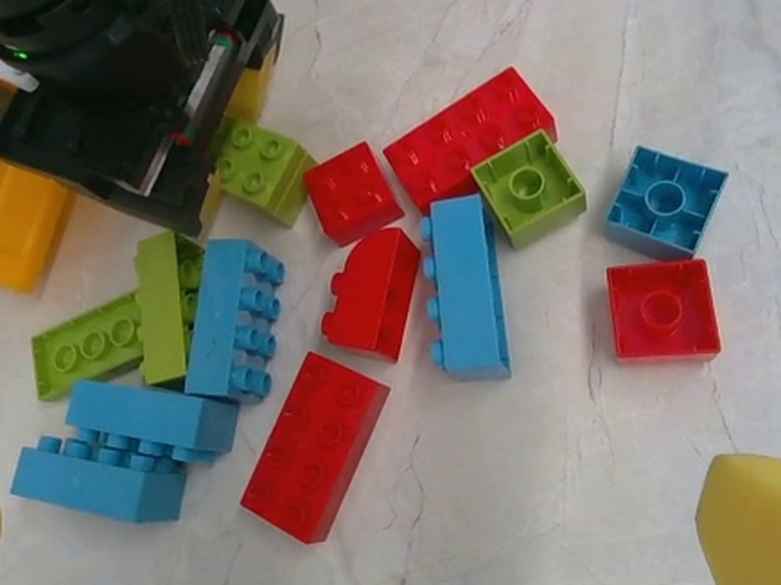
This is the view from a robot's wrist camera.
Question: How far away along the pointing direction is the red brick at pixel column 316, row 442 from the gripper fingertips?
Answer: 13.4 cm

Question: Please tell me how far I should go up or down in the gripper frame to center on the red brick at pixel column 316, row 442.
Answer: 11.5 cm down

